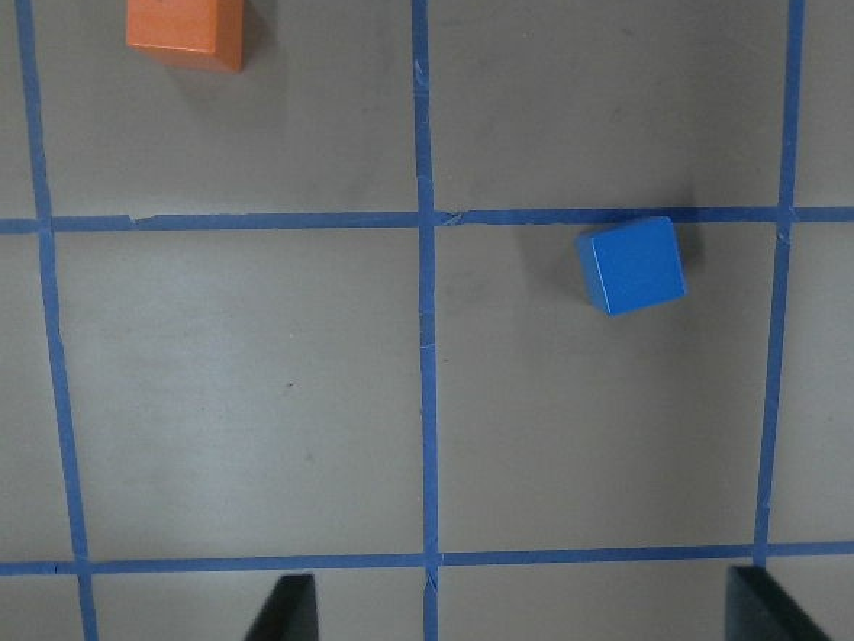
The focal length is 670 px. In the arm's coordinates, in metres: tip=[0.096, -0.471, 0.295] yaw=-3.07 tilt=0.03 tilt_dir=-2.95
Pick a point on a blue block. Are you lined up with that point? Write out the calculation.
Blue block: pixel (632, 270)
Where the gripper would land: (472, 379)
Error right in the image ≈ 0.095 m
Error up in the image ≈ 0.071 m
Image right, in the arm's axes = (cos(yaw), sin(yaw)) = (cos(-3.07), sin(-3.07)) = (-0.997, -0.072)
Image up, in the arm's axes = (-sin(yaw), cos(yaw)) = (0.072, -0.997)
Move = error right * image right + error up * image up = 0.095 * (-0.997, -0.072) + 0.071 * (0.072, -0.997) = (-0.090, -0.078) m
Target = tip + move = (0.096, -0.471) + (-0.090, -0.078) = (0.006, -0.549) m
Length of the move = sqrt((-0.090)^2 + (-0.078)^2) = 0.119 m
Lined up (within 0.02 m)? 0.119 >= 0.02, so no
